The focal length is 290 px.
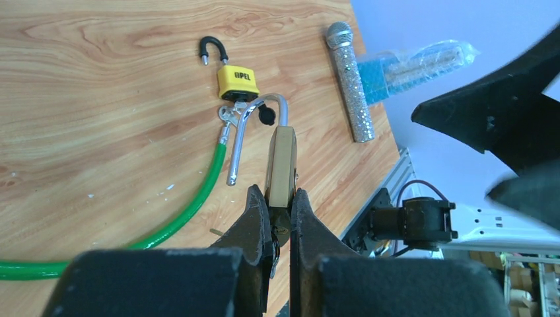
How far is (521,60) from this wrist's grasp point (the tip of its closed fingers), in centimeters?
18.2

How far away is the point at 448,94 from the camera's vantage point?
186 mm

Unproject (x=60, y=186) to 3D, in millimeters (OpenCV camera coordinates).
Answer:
(-180, 20, 226)

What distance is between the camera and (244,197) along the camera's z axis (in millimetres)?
358

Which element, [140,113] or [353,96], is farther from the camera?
[353,96]

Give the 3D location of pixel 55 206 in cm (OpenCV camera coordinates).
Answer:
(-18.0, 3.5, 22.1)

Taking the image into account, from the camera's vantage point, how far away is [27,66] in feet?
0.725

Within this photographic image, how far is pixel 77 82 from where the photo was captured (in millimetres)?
244

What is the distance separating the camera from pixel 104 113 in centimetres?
25.6

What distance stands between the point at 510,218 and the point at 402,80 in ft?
0.973

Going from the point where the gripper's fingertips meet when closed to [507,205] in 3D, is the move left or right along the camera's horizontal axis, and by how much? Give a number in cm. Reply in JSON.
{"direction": "right", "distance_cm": 9.9}

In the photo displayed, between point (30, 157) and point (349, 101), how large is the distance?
1.577 ft

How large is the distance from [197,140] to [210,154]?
0.072 feet

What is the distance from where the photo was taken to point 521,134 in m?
0.199

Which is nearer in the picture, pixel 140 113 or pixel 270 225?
pixel 270 225

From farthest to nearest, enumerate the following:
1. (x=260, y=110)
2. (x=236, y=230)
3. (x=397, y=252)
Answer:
(x=397, y=252) → (x=260, y=110) → (x=236, y=230)

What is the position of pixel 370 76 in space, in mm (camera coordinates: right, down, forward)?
(169, -169, 568)

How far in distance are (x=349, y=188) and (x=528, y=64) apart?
37.8cm

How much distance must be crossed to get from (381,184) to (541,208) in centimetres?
53.0

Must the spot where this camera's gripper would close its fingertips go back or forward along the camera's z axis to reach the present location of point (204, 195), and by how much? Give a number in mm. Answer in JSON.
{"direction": "forward", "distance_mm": 156}

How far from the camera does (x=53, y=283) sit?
214 mm

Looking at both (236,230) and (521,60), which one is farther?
(521,60)

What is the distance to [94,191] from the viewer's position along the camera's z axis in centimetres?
24.1

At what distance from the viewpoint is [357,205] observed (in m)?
0.554

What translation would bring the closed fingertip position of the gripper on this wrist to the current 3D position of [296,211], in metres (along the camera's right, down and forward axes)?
(0.006, 0.002, -0.041)

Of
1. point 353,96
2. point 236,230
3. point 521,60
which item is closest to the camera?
point 236,230

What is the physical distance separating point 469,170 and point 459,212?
327 mm
